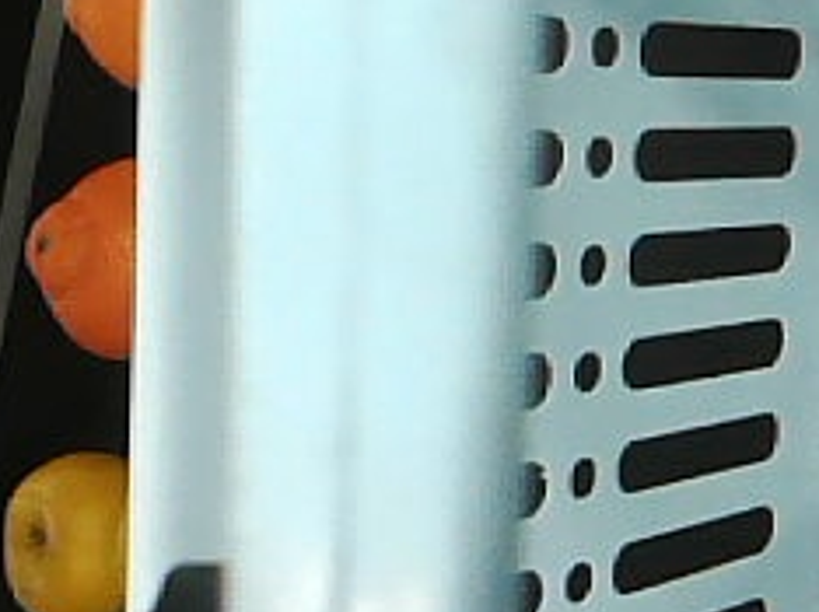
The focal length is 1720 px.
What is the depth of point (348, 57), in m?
0.080
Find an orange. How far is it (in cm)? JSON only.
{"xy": [82, 250], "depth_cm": 74.8}
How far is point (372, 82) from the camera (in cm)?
7.9
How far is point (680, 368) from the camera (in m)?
0.289
